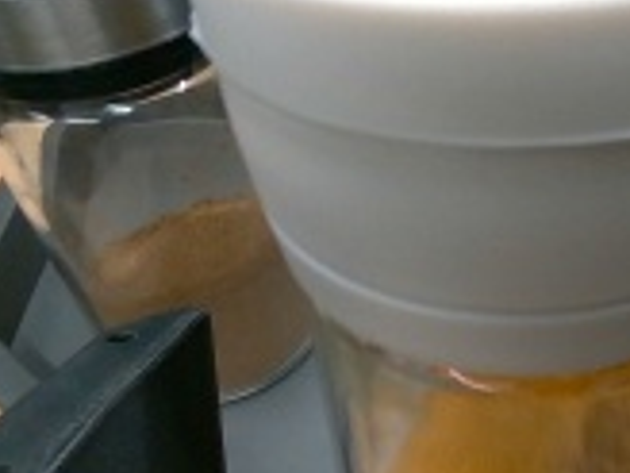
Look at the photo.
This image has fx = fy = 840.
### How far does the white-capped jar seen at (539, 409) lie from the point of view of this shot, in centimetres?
8.1 centimetres

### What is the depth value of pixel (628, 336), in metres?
0.071 metres

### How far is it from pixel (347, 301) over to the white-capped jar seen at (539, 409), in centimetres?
2.3 centimetres

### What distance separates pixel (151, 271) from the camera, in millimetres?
186 millimetres

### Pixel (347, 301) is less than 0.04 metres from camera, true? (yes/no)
no

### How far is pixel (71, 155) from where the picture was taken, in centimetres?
17.0 centimetres

